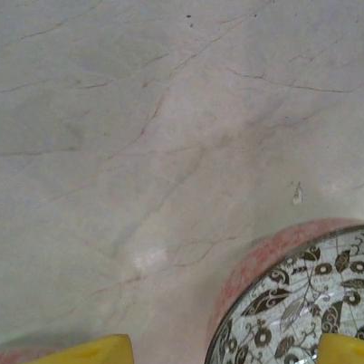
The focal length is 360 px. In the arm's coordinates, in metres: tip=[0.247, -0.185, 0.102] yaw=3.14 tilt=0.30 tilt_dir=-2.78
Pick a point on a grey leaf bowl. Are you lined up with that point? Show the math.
Grey leaf bowl: pixel (336, 317)
Where the gripper would land: (175, 235)
Error right in the image: about 0.086 m
Error up in the image: about -0.055 m
Image right, in the arm's axes = (cos(yaw), sin(yaw)) = (cos(3.14), sin(3.14)) = (-1.000, 0.002)
Image up, in the arm's axes = (-sin(yaw), cos(yaw)) = (-0.002, -1.000)
Move = error right * image right + error up * image up = 0.086 * (-1.000, 0.002) + (-0.055) * (-0.002, -1.000) = (-0.086, 0.055) m
Target = tip + move = (0.247, -0.185) + (-0.086, 0.055) = (0.161, -0.130) m
Length of the move = sqrt((-0.086)^2 + 0.055^2) = 0.102 m
Lined up (within 0.02 m)? 0.102 >= 0.02, so no
